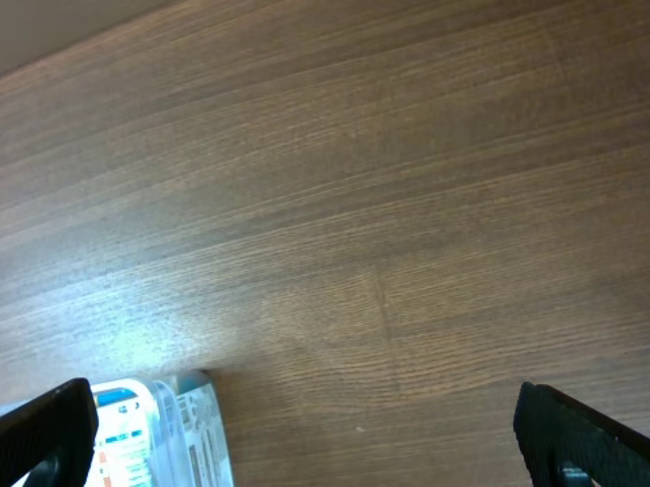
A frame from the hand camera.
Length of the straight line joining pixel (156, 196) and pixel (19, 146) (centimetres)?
16.3 cm
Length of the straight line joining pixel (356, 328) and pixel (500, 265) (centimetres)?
11.2 cm
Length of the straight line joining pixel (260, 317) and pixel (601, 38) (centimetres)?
32.7 cm
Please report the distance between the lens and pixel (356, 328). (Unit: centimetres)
32.9 cm
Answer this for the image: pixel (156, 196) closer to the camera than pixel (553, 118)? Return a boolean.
false
